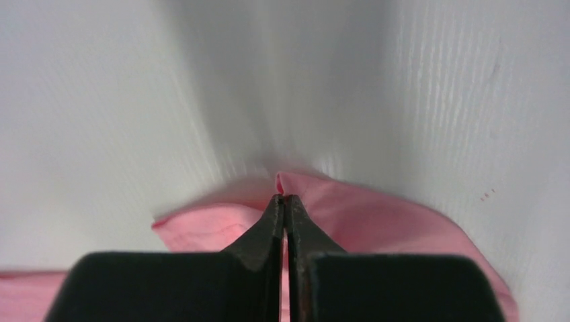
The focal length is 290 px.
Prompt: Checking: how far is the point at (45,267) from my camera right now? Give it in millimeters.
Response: 220 millimeters

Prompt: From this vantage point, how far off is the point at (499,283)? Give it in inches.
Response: 7 inches

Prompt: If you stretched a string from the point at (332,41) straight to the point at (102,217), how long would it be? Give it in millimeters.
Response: 174 millimeters

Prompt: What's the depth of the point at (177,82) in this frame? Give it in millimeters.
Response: 133 millimeters

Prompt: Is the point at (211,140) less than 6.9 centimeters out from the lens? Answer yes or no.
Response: no

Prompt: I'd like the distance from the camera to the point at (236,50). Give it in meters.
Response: 0.12 meters

